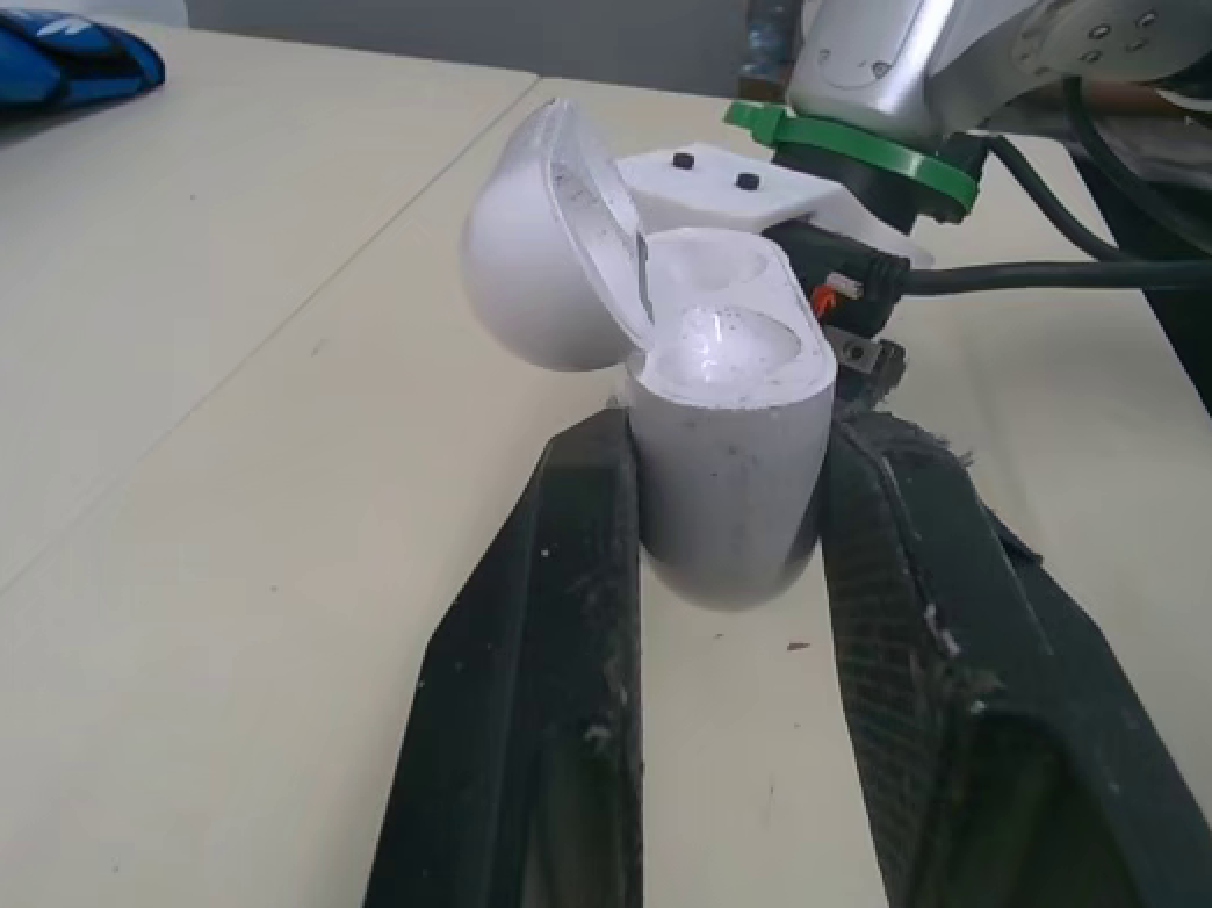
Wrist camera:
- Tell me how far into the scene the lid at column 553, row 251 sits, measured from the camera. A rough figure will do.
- ~9 centimeters
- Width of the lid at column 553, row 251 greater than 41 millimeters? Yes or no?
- no
